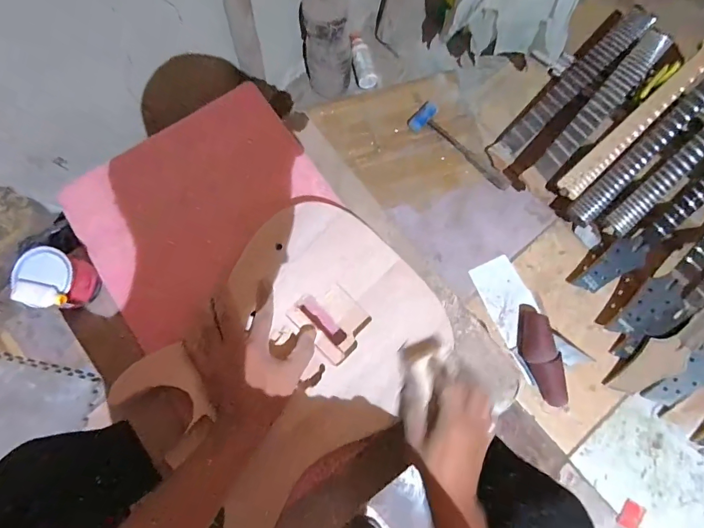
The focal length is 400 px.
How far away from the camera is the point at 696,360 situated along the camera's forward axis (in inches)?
34.50

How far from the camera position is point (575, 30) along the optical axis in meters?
1.22

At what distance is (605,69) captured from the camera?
0.99 metres

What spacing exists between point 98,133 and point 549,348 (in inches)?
42.95

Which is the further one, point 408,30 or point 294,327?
point 408,30

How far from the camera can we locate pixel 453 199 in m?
1.00

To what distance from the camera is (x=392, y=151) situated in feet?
3.32

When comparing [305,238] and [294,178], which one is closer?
[305,238]

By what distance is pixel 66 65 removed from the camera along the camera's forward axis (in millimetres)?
705

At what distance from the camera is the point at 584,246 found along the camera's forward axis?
0.98m

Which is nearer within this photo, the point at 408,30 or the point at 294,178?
the point at 294,178

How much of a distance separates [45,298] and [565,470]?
103.1 centimetres

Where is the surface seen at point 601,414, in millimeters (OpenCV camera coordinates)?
(568, 344, 906)

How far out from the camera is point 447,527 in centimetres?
38.9

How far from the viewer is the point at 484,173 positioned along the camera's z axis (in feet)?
3.29

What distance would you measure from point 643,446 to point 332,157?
937mm

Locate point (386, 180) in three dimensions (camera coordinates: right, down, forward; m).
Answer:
(0.088, -0.213, 1.010)

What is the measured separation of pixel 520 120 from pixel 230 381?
3.089 ft

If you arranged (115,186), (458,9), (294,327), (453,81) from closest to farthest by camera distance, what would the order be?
(294,327)
(115,186)
(458,9)
(453,81)

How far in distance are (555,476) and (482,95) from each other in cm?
94.2

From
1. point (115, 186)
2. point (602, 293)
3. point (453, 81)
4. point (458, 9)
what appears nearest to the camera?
point (115, 186)

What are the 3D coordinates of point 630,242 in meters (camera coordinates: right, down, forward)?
(0.645, -0.049, 0.921)

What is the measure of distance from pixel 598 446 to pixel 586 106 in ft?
2.60
